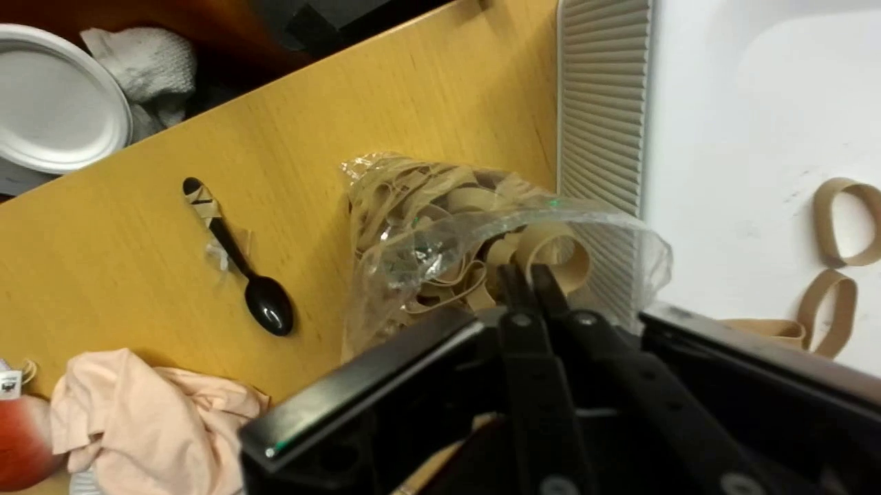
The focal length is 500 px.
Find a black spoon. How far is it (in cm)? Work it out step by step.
Position in the image: (267, 300)
Endpoints: (190, 177), (287, 333)
Apparent size = √((287 - 190)² + (333 - 177)²) = 184 px
Physical size ≈ 15.6 cm
Distance from the camera = focal length × physical size / apparent size = 500 × 15.6 / 184 = 42.4 cm
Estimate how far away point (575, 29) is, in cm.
35.7
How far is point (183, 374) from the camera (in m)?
0.47
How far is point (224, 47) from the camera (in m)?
0.56
